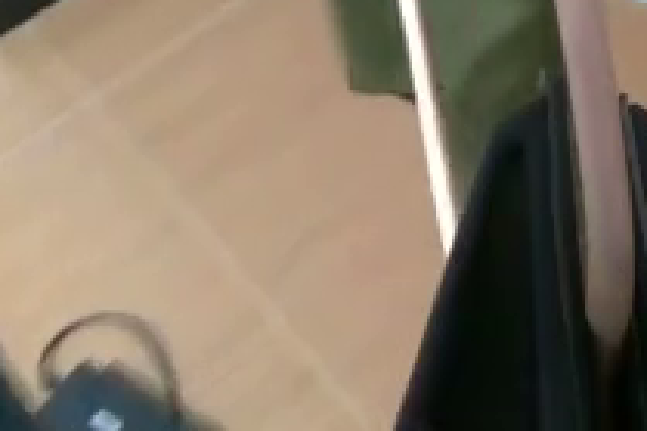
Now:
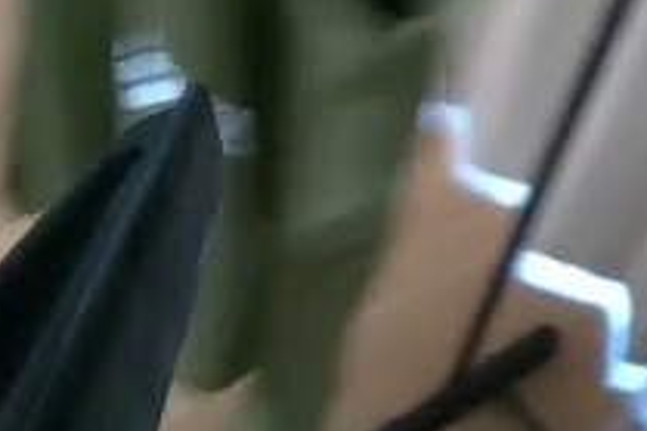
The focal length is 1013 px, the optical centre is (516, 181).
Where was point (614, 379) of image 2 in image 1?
out of view
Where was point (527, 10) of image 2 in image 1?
out of view
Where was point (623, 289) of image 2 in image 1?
out of view
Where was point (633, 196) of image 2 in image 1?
out of view
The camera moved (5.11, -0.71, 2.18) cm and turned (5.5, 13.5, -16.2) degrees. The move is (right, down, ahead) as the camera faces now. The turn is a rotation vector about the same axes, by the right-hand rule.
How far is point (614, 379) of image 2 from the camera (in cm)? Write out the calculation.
Same point in image 1: out of view, so can't triangulate
Estimated depth ~ 130.5 cm
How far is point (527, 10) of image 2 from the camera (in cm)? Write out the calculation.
Same point in image 1: out of view, so can't triangulate
Estimated depth ~ 122.4 cm
